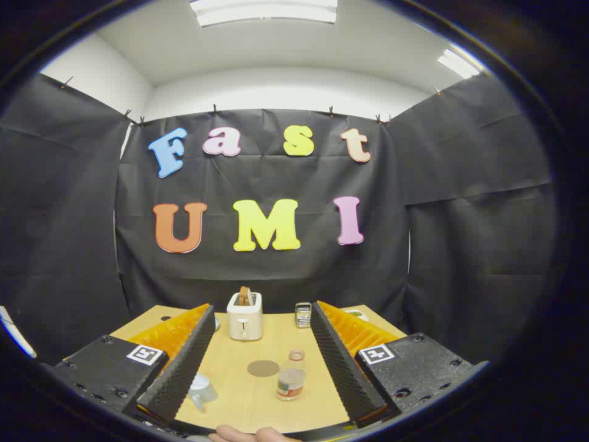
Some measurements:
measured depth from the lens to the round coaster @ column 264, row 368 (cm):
45.2
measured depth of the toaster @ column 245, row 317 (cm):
60.0
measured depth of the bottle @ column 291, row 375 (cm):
29.0
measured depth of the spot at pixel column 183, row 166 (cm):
102.4
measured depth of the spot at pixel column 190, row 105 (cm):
118.9
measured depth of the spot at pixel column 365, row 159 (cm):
120.2
